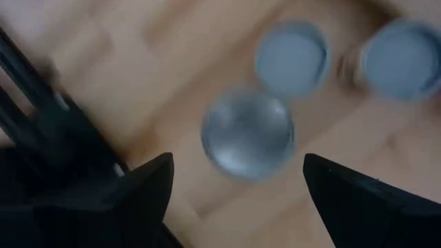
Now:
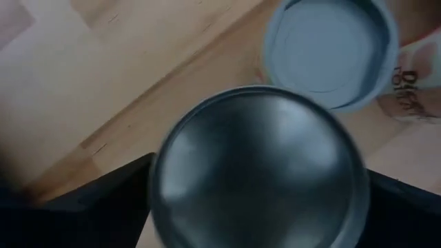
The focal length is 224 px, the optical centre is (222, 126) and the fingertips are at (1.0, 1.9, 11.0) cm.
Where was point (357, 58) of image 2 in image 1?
[309, 65]
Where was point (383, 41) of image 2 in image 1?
[323, 55]
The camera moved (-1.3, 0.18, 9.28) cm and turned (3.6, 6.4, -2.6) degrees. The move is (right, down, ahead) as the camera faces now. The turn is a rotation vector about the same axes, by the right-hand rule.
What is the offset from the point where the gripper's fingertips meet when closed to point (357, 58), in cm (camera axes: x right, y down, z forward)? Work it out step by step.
In image 1: (309, 65)
Lens distortion: small
Without the rotation = (309, 65) rotated by (-3.6, -6.4, 2.6) degrees = (282, 85)
Shift in x = 282 - 357 = -75 px
Pixels from centre = 282 - 222 = 60 px
Depth = (focal length * move right - pixels from centre * move ahead) / shift = (224 * (-1.3) - 60 * 9.28) / (-75) = (-291.2 - 556.8) / (-75) = -848 / (-75) = 11.3 cm
Right of the camera = (x - centre x) * depth / focal length = (357 - 222) * 11.3 / 224 = 6.8 cm
Down from the camera = (y - centre y) * depth / focal length = (58 - 126) * 11.3 / 224 = -3.4 cm
Offset = (right, down, depth) - fingertips = (6.8, -3.4, 11.3) - (1.0, 1.9, 11.0) = (5.8, -5.3, 0.3) cm
Is that point where the fingertips would close? no
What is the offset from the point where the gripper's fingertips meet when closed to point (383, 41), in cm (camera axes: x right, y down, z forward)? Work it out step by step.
In image 1: (323, 55)
Lens distortion: small
Without the rotation = (323, 55) rotated by (-3.6, -6.4, 2.6) degrees = (295, 77)
Shift in x = 295 - 383 = -88 px
Pixels from centre = 295 - 222 = 73 px
Depth = (focal length * move right - pixels from centre * move ahead) / shift = (224 * (-1.3) - 73 * 9.28) / (-88) = (-291.2 - 677.44) / (-88) = -968.64 / (-88) = 11.0 cm
Right of the camera = (x - centre x) * depth / focal length = (383 - 222) * 11.0 / 224 = 7.9 cm
Down from the camera = (y - centre y) * depth / focal length = (41 - 126) * 11.0 / 224 = -4.2 cm
Offset = (right, down, depth) - fingertips = (7.9, -4.2, 11.0) - (1.0, 1.9, 11.0) = (6.9, -6.1, 0.0) cm
Is that point where the fingertips would close? no
